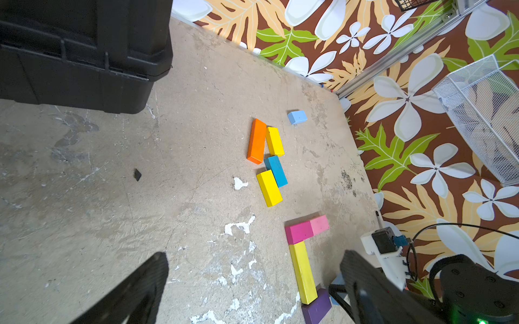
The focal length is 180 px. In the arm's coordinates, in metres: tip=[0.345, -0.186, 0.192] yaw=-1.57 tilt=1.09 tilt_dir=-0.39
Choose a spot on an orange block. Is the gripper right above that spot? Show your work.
Orange block: at (257, 142)
Where the gripper would land: (172, 263)
Gap right in the picture ~ 0.112 m
Gap up in the picture ~ 0.198 m
Picture right, in the arm's axes = (cos(yaw), sin(yaw)) = (cos(-1.57), sin(-1.57)) = (0.001, -1.000)
Picture up, in the arm's axes = (-sin(yaw), cos(yaw)) = (1.000, 0.001)
Move = gap right * picture right + gap up * picture up = 0.112 * (0.001, -1.000) + 0.198 * (1.000, 0.001) = (0.198, -0.112) m
Target = tip + move = (0.345, -0.186) + (0.198, -0.112) = (0.543, -0.298) m
Distance to move = sqrt(0.198**2 + (-0.112)**2) = 0.227 m
Lined up (within 0.02 m)? 0.227 >= 0.02, so no
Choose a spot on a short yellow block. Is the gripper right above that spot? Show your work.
Short yellow block: at (275, 142)
Where the gripper would land: (172, 263)
Gap right in the picture ~ 0.159 m
Gap up in the picture ~ 0.215 m
Picture right, in the arm's axes = (cos(yaw), sin(yaw)) = (cos(-1.57), sin(-1.57)) = (0.001, -1.000)
Picture up, in the arm's axes = (-sin(yaw), cos(yaw)) = (1.000, 0.001)
Move = gap right * picture right + gap up * picture up = 0.159 * (0.001, -1.000) + 0.215 * (1.000, 0.001) = (0.215, -0.159) m
Target = tip + move = (0.345, -0.186) + (0.215, -0.159) = (0.560, -0.345) m
Distance to move = sqrt(0.215**2 + (-0.159)**2) = 0.267 m
Lined up (within 0.02 m)? 0.267 >= 0.02, so no
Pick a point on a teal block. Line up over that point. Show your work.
Teal block: at (276, 171)
Where the gripper would land: (172, 263)
Gap right in the picture ~ 0.161 m
Gap up in the picture ~ 0.152 m
Picture right, in the arm's axes = (cos(yaw), sin(yaw)) = (cos(-1.57), sin(-1.57)) = (0.001, -1.000)
Picture up, in the arm's axes = (-sin(yaw), cos(yaw)) = (1.000, 0.001)
Move = gap right * picture right + gap up * picture up = 0.161 * (0.001, -1.000) + 0.152 * (1.000, 0.001) = (0.152, -0.161) m
Target = tip + move = (0.345, -0.186) + (0.152, -0.161) = (0.497, -0.347) m
Distance to move = sqrt(0.152**2 + (-0.161)**2) = 0.221 m
Lined up already (within 0.02 m)? 0.221 >= 0.02, so no
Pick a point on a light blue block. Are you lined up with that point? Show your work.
Light blue block: at (296, 117)
Where the gripper would land: (172, 263)
Gap right in the picture ~ 0.237 m
Gap up in the picture ~ 0.317 m
Picture right, in the arm's axes = (cos(yaw), sin(yaw)) = (cos(-1.57), sin(-1.57)) = (0.001, -1.000)
Picture up, in the arm's axes = (-sin(yaw), cos(yaw)) = (1.000, 0.001)
Move = gap right * picture right + gap up * picture up = 0.237 * (0.001, -1.000) + 0.317 * (1.000, 0.001) = (0.317, -0.237) m
Target = tip + move = (0.345, -0.186) + (0.317, -0.237) = (0.662, -0.423) m
Distance to move = sqrt(0.317**2 + (-0.237)**2) = 0.396 m
Lined up (within 0.02 m)? 0.396 >= 0.02, so no
